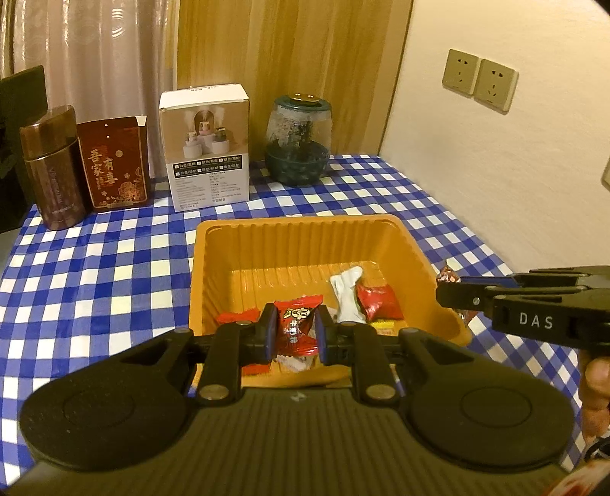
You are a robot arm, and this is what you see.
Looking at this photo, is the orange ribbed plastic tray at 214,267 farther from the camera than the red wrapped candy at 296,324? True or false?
True
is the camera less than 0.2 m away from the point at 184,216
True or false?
False
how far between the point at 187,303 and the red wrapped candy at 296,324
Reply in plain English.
A string stretched from the point at 187,303 to the red wrapped candy at 296,324 would measure 0.217 m.
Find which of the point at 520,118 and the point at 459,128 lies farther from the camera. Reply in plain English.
From the camera's viewpoint, the farther of the point at 520,118 and the point at 459,128 is the point at 459,128.
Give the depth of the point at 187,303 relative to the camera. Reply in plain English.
The estimated depth of the point at 187,303 from the camera is 0.315 m.
